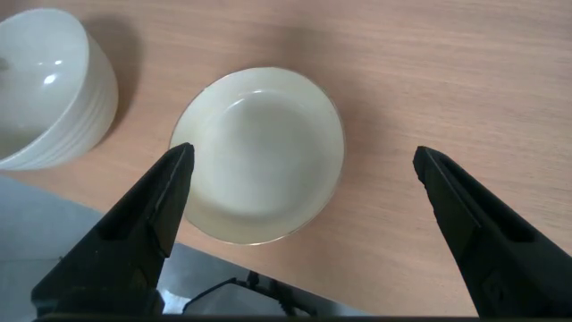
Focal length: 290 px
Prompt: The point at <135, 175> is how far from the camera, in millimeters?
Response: About 266 millimeters.

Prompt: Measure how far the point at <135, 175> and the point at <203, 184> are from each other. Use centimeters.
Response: About 7.1 centimeters.

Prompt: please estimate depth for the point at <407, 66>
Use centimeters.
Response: About 23.6 centimeters.

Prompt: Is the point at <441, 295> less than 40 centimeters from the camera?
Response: Yes.

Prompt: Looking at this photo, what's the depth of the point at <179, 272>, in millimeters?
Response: About 1056 millimeters.

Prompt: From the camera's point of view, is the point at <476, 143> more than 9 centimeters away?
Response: Yes.

